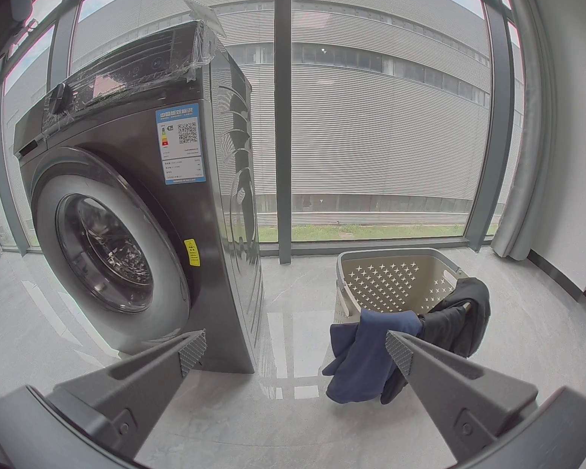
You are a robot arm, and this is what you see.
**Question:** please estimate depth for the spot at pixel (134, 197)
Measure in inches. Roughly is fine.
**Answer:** The camera is 9 inches from the spot at pixel (134, 197).

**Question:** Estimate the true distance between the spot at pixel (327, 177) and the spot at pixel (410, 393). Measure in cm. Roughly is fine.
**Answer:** Estimated: 103 centimeters.

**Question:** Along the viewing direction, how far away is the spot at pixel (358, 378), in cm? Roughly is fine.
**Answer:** I'd say 37 centimeters.

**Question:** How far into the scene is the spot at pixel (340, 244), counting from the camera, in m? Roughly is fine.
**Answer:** Its depth is about 1.21 meters.

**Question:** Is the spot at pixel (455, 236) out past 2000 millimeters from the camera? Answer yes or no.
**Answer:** No

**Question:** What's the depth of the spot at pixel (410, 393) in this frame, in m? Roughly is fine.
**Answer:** Roughly 0.45 meters from the viewpoint.

